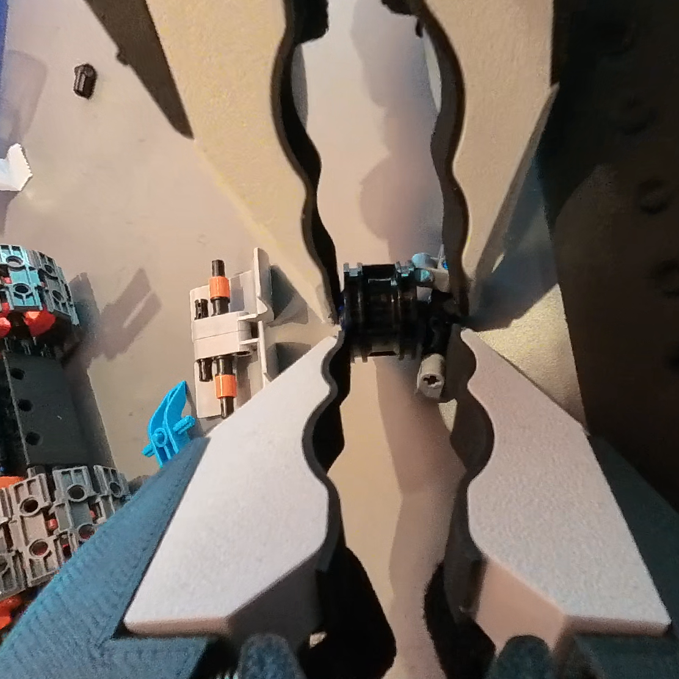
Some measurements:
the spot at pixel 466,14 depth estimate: 9.5 centimetres.
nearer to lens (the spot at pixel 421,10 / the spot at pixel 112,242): The spot at pixel 421,10.
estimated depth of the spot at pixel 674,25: 11.9 centimetres.
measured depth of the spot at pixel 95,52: 30.8 centimetres.
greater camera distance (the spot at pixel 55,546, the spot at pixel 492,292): The spot at pixel 55,546.
